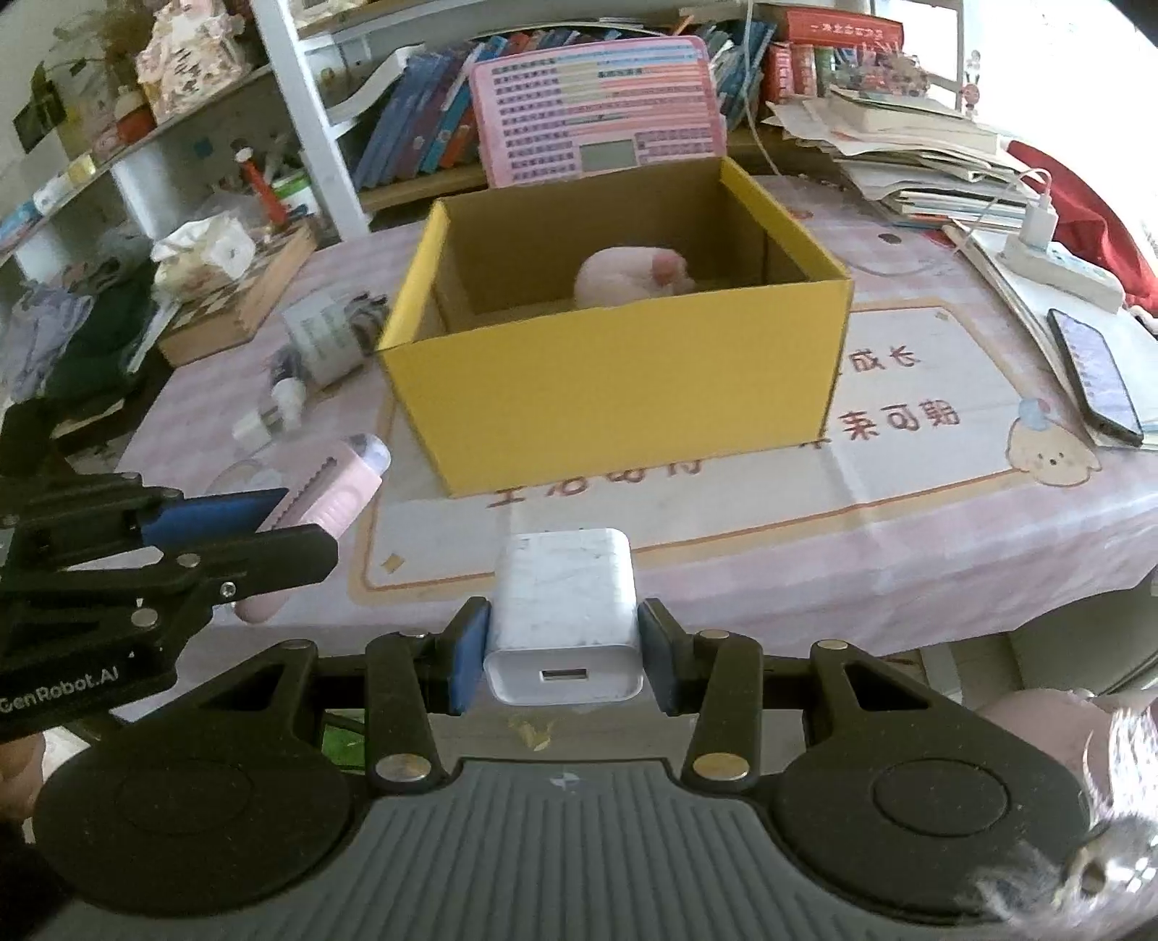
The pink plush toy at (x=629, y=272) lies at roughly 34 centimeters from the camera.
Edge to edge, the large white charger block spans 4 centimeters.
